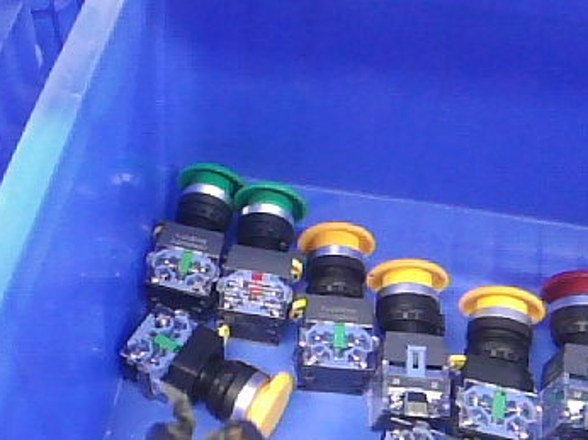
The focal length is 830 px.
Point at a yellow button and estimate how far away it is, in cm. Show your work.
Pixel: (403, 270)
Edge pixels: (369, 274), (447, 274)
Size in the image = 447 - 369 = 78 px
Actual size: about 3.6 cm
Distance = focal length * actual size / size in the image = 830 * 3.6 / 78 = 38.3 cm
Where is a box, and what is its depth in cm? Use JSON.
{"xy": [508, 95], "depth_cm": 38.5}
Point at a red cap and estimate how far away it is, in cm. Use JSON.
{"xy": [580, 282], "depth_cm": 39.1}
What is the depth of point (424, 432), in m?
0.362
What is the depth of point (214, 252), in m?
0.411
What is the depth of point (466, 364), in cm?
38.1
